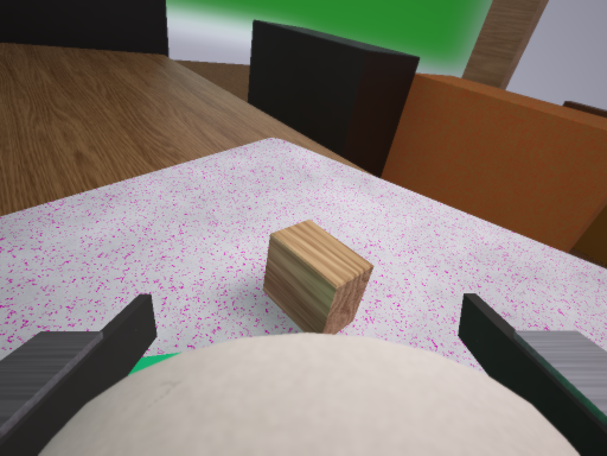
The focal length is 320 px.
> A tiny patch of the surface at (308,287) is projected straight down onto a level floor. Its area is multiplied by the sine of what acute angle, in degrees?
0
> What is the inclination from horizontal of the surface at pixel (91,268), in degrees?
0
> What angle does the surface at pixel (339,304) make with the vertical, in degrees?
0
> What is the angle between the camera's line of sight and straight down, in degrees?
57
